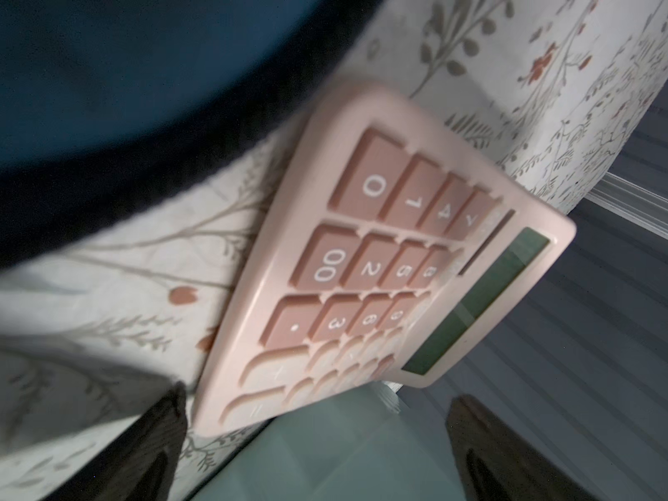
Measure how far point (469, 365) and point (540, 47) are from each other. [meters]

About 0.628 meters.

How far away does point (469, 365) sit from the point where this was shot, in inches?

About 24.4 inches.

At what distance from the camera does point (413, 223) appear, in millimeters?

About 83 millimeters.

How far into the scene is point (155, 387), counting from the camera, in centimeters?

About 8.1 centimeters.

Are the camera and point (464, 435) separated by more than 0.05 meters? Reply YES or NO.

YES.

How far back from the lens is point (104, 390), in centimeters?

About 6.9 centimeters.

